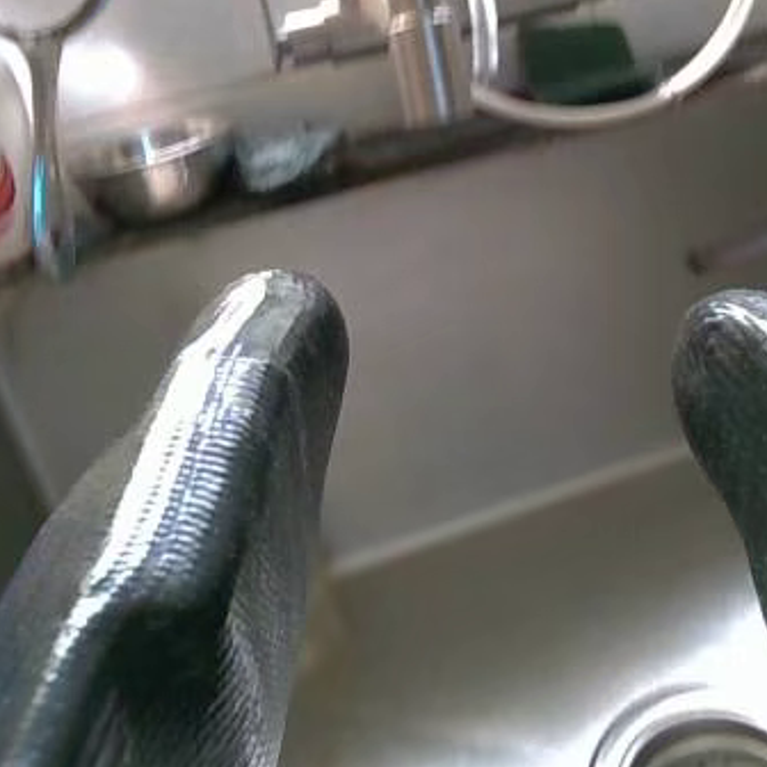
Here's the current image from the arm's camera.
Starting from the centre of the picture, which direction leads toward the drain, left or right?
[A] right
[B] left
[A]

If the camera had to face the steel bowl @ column 149, row 174 squarely, which way would it rotate, left or right?
[A] right
[B] left
[B]

